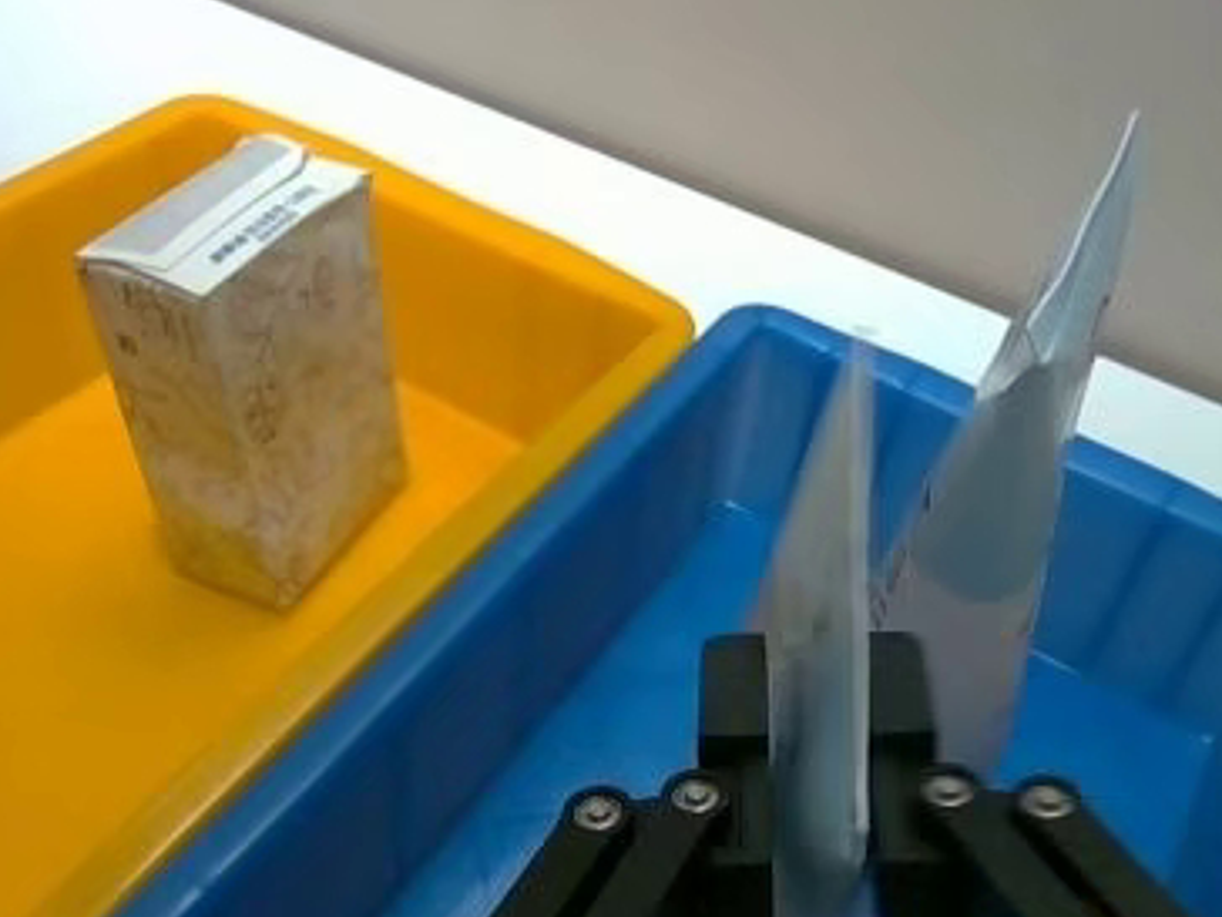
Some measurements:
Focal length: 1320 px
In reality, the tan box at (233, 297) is 6.3 cm wide.
